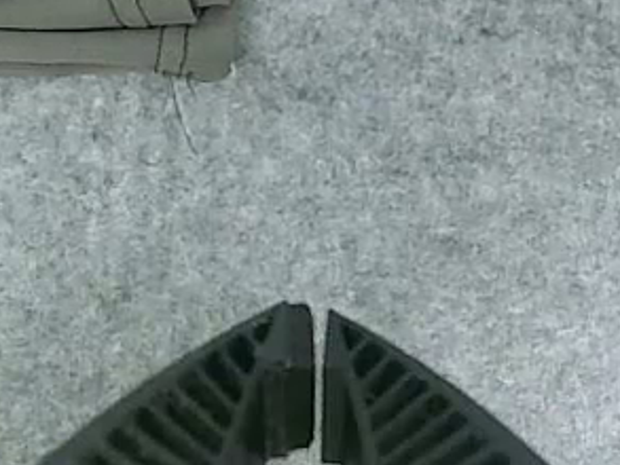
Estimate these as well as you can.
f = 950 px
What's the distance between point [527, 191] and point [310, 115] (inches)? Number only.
2.7
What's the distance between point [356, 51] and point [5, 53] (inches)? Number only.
3.6
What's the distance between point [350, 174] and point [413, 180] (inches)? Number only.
0.7
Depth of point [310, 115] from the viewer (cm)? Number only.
26.5
